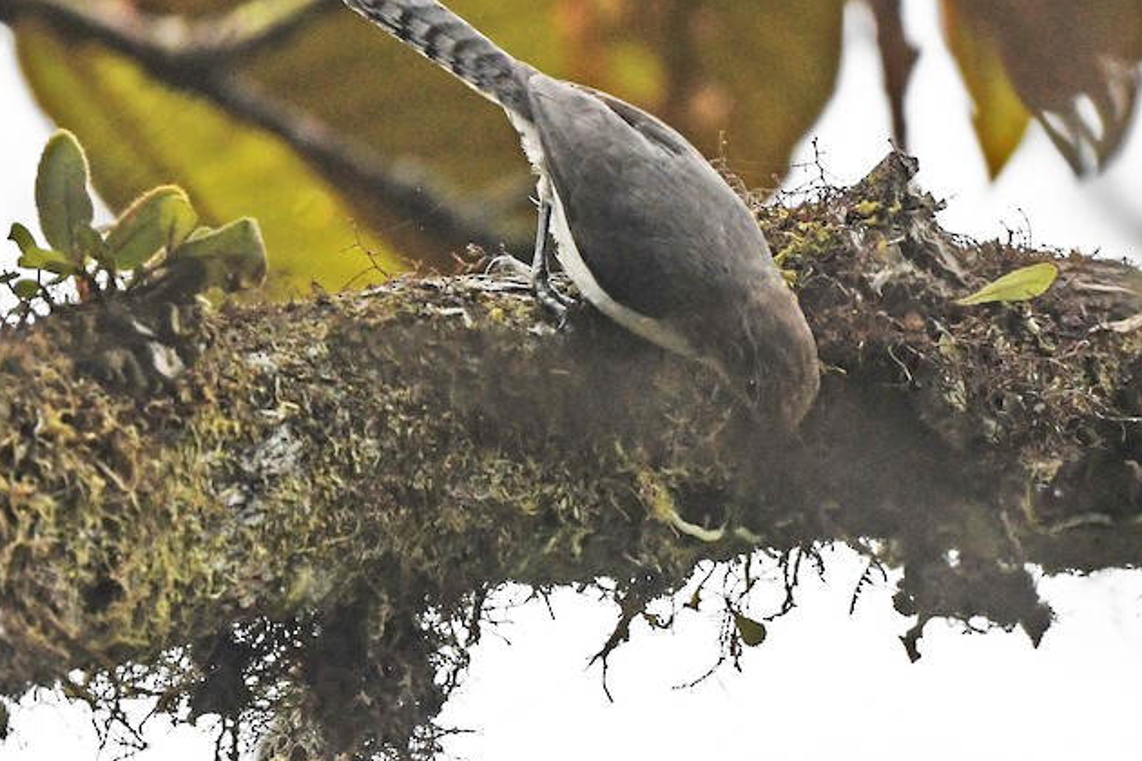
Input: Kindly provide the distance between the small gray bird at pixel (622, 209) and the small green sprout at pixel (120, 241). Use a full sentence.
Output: A straight line from the small gray bird at pixel (622, 209) to the small green sprout at pixel (120, 241) would be 0.101 m long.
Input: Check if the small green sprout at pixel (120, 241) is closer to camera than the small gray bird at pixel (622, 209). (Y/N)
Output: Y
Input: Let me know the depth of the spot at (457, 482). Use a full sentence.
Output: The distance from the camera to the spot at (457, 482) is 0.430 m.
